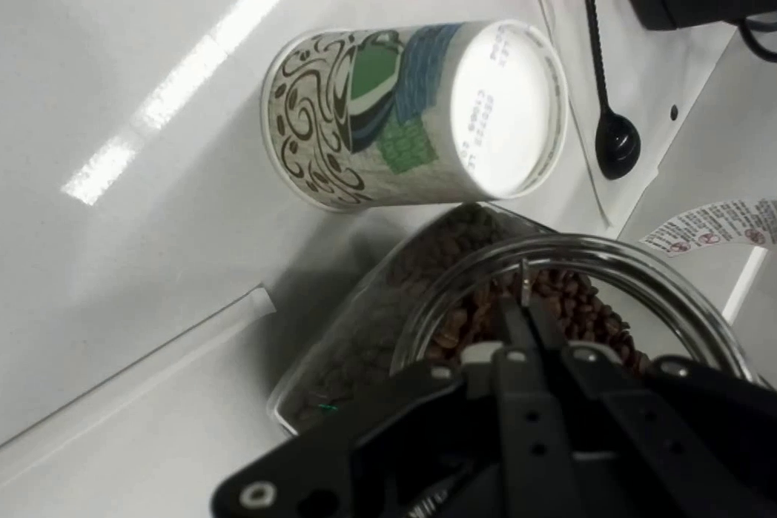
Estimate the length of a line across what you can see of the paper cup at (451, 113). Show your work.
Physical size ≈ 13.4 cm
Edges: (263, 125), (566, 106)
Size in pixels = √((566 − 263)² + (125 − 106)²) = 304 px
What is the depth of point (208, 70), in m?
0.229
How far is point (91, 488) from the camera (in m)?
0.231
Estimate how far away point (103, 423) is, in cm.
22.9
